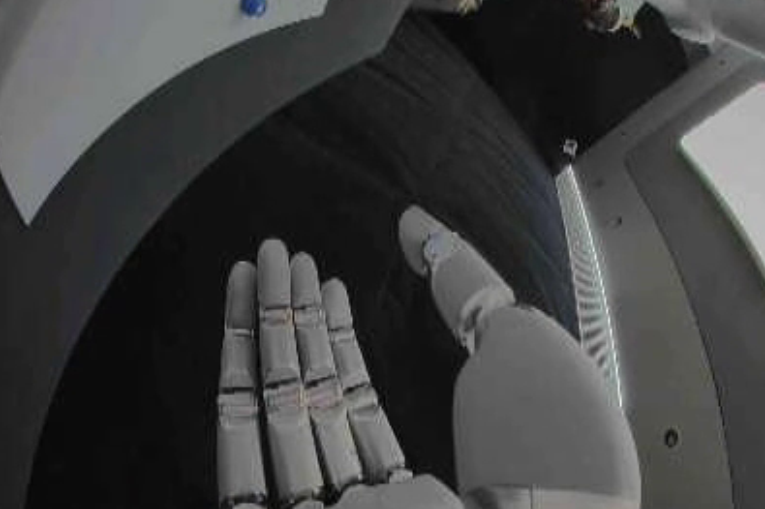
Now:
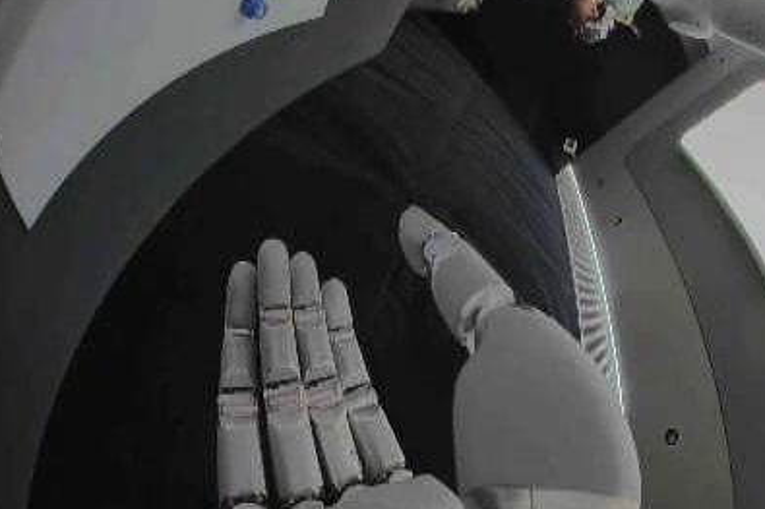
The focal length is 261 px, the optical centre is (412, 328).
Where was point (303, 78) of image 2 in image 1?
[302, 77]
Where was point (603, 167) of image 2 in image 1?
[602, 168]
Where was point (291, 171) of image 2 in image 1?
[291, 170]
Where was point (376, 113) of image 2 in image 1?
[376, 112]
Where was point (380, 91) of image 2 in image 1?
[380, 91]
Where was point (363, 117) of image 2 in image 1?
[363, 116]
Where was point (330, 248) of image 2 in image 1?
[329, 248]
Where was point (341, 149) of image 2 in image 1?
[341, 149]
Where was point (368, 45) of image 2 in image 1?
[369, 44]
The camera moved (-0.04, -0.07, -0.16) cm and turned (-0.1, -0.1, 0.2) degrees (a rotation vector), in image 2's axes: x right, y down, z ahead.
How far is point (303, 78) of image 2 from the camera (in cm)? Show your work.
In image 1: (302, 77)
Lens distortion: too large to triangulate
Depth ≈ 34.1 cm
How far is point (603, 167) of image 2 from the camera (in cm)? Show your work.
In image 1: (602, 168)
Lens distortion: too large to triangulate
Depth ≈ 260.5 cm
